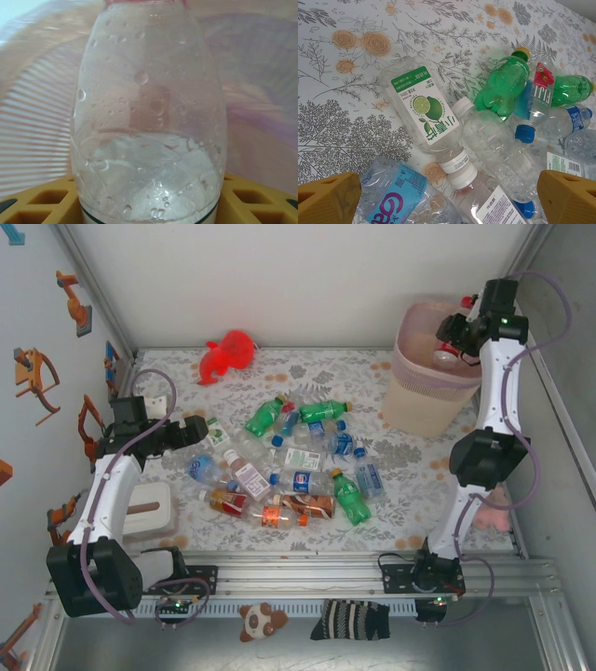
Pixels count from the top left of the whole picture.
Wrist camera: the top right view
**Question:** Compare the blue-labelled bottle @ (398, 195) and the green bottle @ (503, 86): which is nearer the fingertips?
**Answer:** blue-labelled bottle

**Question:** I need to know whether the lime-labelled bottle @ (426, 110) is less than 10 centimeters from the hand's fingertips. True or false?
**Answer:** false

